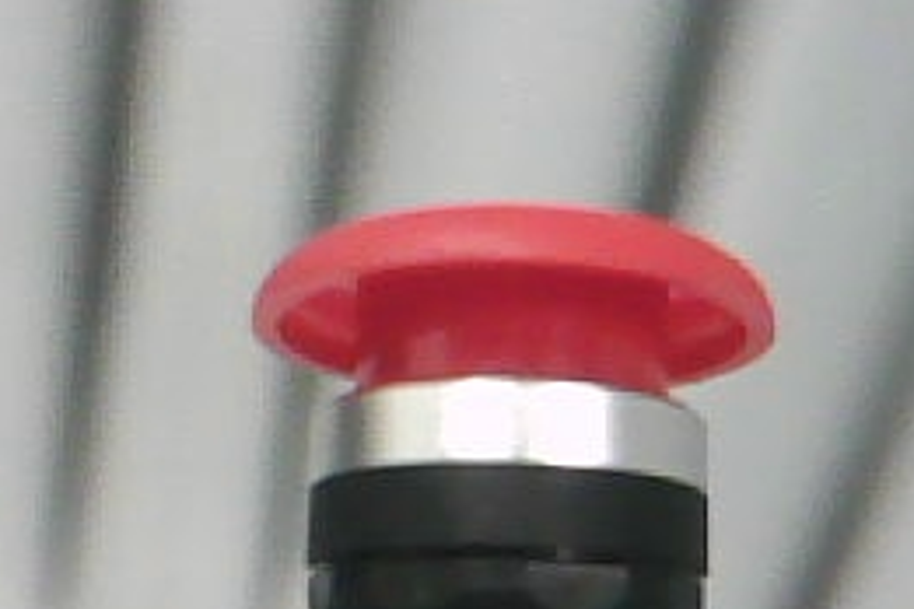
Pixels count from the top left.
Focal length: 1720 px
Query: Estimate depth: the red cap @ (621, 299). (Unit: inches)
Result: 4.8 in
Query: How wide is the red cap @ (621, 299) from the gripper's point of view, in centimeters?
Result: 1.2 cm
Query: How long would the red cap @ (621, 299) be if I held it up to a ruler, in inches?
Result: 1.5 in
